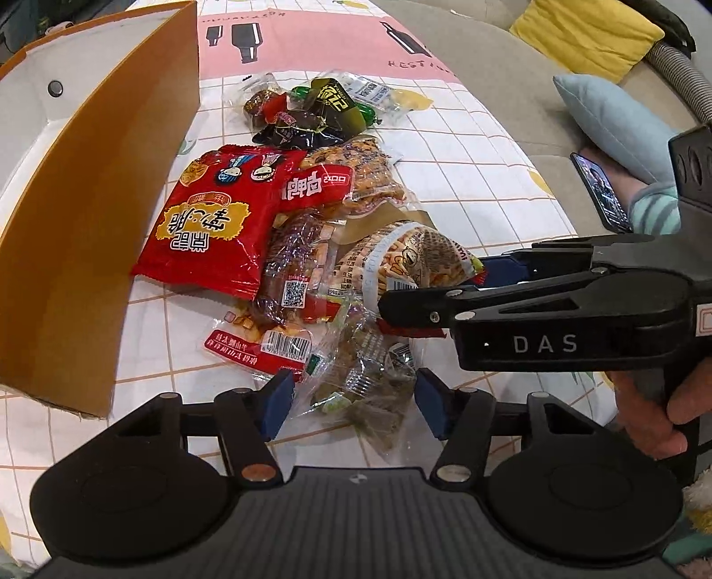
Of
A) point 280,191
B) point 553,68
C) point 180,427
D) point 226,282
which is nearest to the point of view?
point 180,427

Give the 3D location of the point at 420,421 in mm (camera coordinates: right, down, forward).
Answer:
(36, 73, 187)

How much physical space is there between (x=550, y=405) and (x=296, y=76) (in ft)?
1.279

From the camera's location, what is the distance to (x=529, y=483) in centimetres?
5.1

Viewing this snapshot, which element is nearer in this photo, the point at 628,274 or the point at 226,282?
the point at 628,274

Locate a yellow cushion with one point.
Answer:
(592,35)

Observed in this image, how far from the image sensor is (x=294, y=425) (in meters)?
0.172

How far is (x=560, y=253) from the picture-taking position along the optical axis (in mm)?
157

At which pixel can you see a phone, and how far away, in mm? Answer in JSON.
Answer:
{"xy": [600, 191], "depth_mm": 375}

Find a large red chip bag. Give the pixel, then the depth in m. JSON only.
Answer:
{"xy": [213, 232], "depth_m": 0.175}

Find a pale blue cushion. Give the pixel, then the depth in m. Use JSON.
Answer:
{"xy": [618, 124], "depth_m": 0.347}

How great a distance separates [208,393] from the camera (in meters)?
0.167

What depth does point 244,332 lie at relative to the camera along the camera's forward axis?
18.0cm

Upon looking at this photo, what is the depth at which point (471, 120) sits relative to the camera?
351mm

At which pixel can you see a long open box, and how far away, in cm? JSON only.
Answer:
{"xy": [89, 232], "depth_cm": 11.9}

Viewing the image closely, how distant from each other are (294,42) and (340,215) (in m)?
0.361

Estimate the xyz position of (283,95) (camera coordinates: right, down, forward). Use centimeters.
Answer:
(-6.6, -17.8, 24.8)

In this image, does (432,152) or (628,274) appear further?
(432,152)

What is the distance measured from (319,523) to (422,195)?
10.39 inches

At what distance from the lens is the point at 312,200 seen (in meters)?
0.197

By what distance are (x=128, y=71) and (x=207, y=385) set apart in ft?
0.606

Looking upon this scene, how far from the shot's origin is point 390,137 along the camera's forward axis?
296 millimetres
